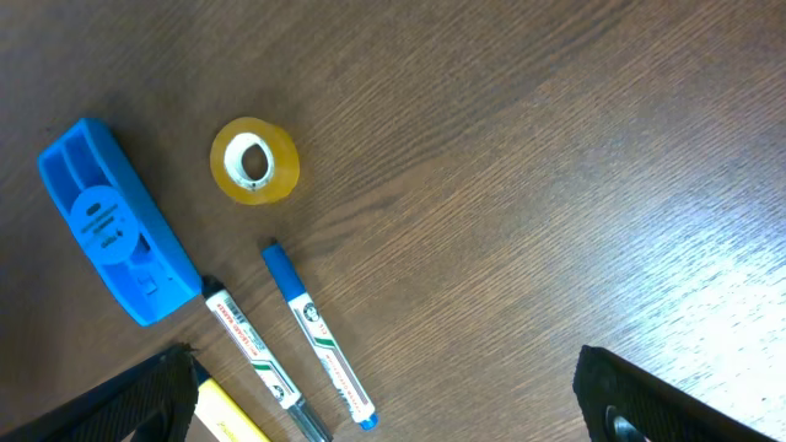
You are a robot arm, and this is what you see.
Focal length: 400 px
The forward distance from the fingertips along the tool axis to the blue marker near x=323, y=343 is 13 cm.
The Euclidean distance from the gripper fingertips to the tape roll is 21 cm.
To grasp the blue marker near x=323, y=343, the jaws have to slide left.
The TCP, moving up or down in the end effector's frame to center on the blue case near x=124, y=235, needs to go 5 cm down.
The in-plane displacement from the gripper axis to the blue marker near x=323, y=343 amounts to 4 cm to the left and 11 cm down.
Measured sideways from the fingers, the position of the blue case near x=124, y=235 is 18 cm to the left.
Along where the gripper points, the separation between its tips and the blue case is 17 cm.
